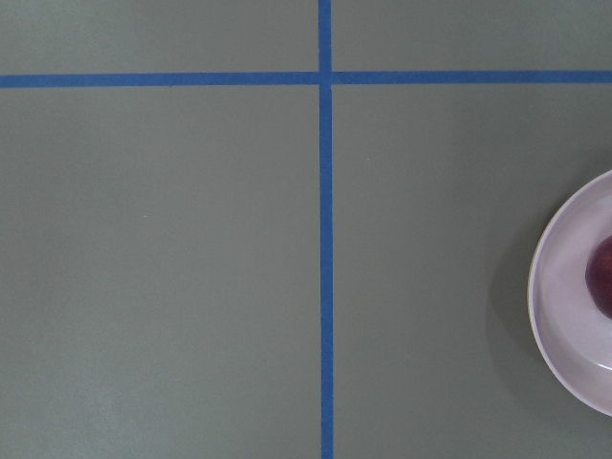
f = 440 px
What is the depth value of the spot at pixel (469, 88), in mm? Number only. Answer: 356
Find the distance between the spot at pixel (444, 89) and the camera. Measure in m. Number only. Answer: 0.356
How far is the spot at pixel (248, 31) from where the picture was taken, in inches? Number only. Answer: 14.0
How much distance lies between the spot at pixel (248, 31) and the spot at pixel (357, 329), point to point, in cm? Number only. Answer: 25.7
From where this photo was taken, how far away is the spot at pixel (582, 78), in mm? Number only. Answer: 355
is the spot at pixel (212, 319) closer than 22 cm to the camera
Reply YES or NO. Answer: NO.
